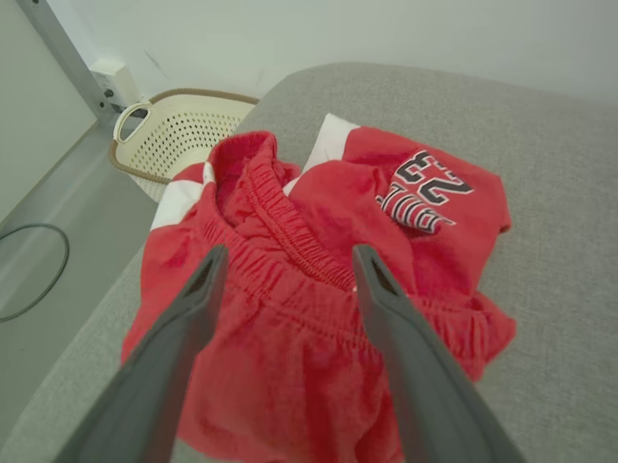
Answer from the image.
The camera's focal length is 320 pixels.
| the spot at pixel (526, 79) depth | 35.9 cm |
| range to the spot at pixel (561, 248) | 15.6 cm |
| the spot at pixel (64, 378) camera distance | 14.5 cm |
